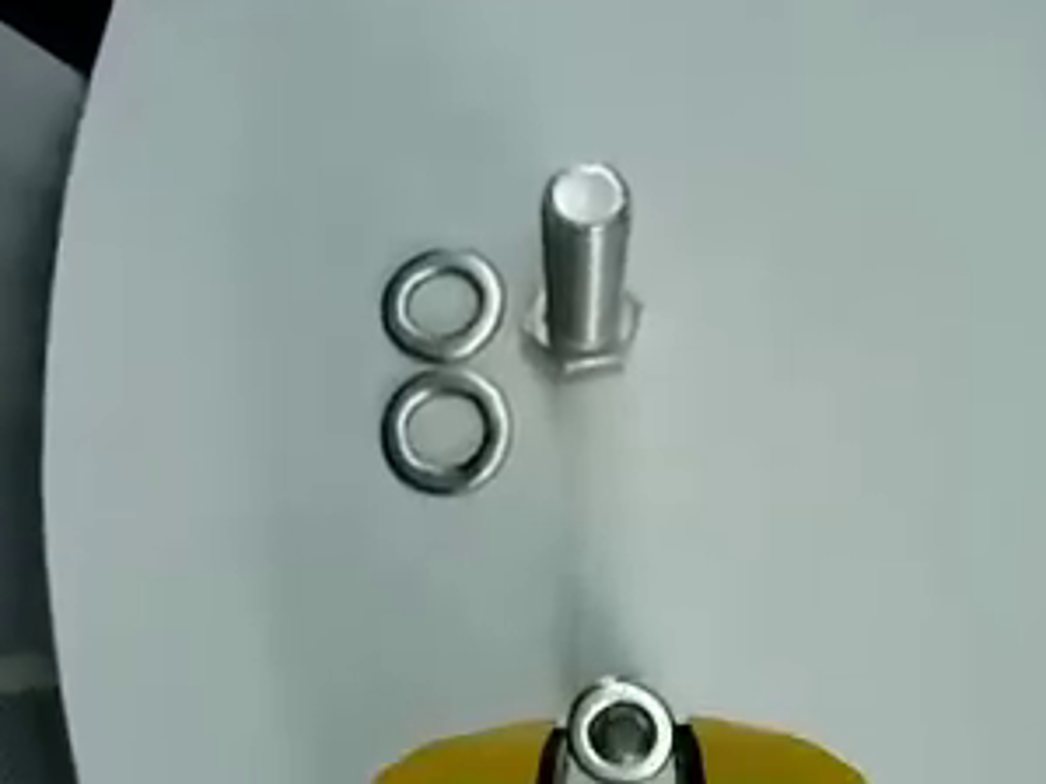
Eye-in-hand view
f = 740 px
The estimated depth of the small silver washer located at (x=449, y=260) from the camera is 21.5cm.
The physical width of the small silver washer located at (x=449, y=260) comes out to 3.5cm.
